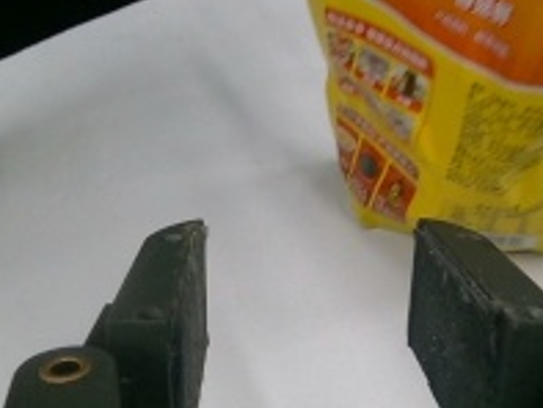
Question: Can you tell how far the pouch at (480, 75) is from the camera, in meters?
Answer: 0.175 metres

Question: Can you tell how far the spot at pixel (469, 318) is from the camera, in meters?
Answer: 0.082 metres

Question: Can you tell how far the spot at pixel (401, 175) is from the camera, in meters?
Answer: 0.227 metres

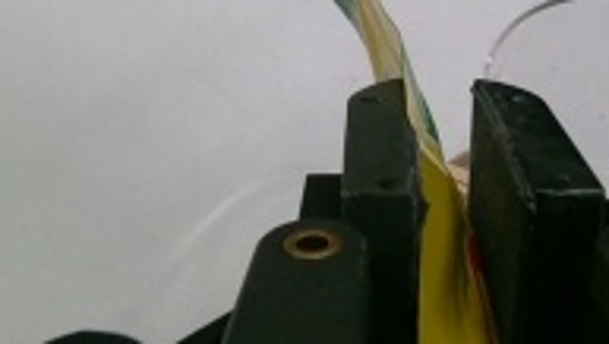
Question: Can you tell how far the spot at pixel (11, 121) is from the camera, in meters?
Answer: 0.295 metres

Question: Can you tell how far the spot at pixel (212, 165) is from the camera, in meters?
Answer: 0.316 metres

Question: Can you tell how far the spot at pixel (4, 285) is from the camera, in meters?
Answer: 0.276 metres

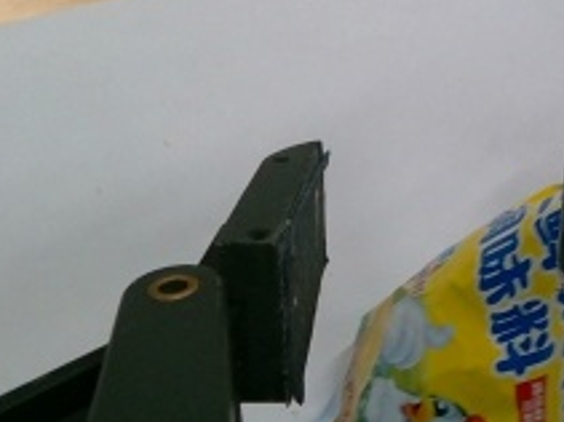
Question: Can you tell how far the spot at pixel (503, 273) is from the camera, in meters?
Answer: 0.178 metres

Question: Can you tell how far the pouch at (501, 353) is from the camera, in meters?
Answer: 0.172 metres

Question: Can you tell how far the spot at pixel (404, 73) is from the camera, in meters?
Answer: 0.402 metres

